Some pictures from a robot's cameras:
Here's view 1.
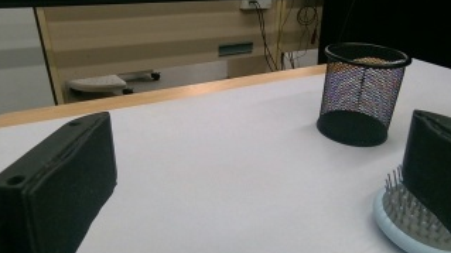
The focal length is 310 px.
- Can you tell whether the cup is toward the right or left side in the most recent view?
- right
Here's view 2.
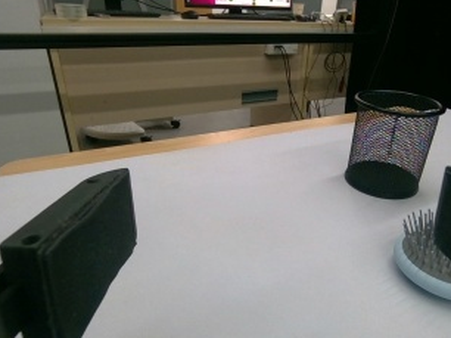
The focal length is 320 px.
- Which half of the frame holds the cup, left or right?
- right
